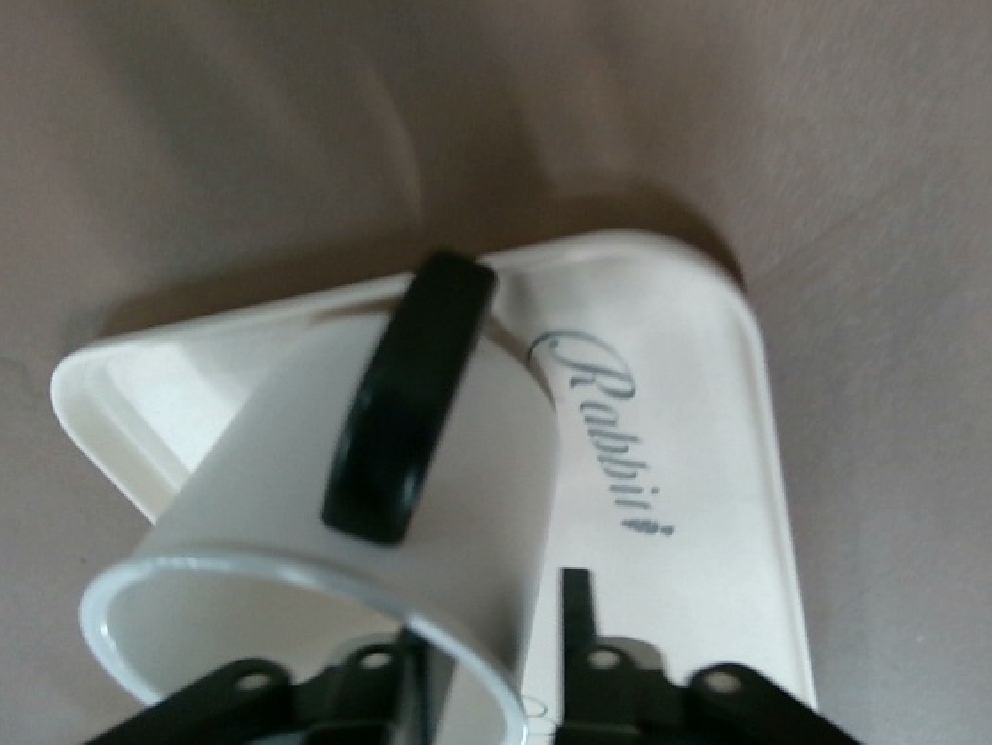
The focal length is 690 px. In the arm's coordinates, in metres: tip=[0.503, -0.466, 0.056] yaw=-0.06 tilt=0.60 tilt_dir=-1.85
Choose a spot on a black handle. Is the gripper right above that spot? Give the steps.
Black handle: at (404, 399)
Going straight down, the gripper lands at: (506, 632)
Error right in the image ≈ -0.012 m
Error up in the image ≈ 0.076 m
Image right, in the arm's axes = (cos(yaw), sin(yaw)) = (cos(-0.06), sin(-0.06)) = (0.998, -0.060)
Image up, in the arm's axes = (-sin(yaw), cos(yaw)) = (0.060, 0.998)
Move = error right * image right + error up * image up = -0.012 * (0.998, -0.060) + 0.076 * (0.060, 0.998) = (-0.007, 0.077) m
Target = tip + move = (0.503, -0.466) + (-0.007, 0.077) = (0.496, -0.389) m
Length of the move = sqrt((-0.007)^2 + 0.077^2) = 0.077 m
Lined up (within 0.02 m)? 0.077 >= 0.02, so no
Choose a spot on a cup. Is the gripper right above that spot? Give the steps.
Cup: at (242, 573)
Going straight down, the gripper lands at: (506, 632)
Error right in the image ≈ -0.036 m
Error up in the image ≈ 0.055 m
Image right, in the arm's axes = (cos(yaw), sin(yaw)) = (cos(-0.06), sin(-0.06)) = (0.998, -0.060)
Image up, in the arm's axes = (-sin(yaw), cos(yaw)) = (0.060, 0.998)
Move = error right * image right + error up * image up = -0.036 * (0.998, -0.060) + 0.055 * (0.060, 0.998) = (-0.033, 0.057) m
Target = tip + move = (0.503, -0.466) + (-0.033, 0.057) = (0.470, -0.409) m
Length of the move = sqrt((-0.033)^2 + 0.057^2) = 0.066 m
Lined up (within 0.02 m)? 0.066 >= 0.02, so no
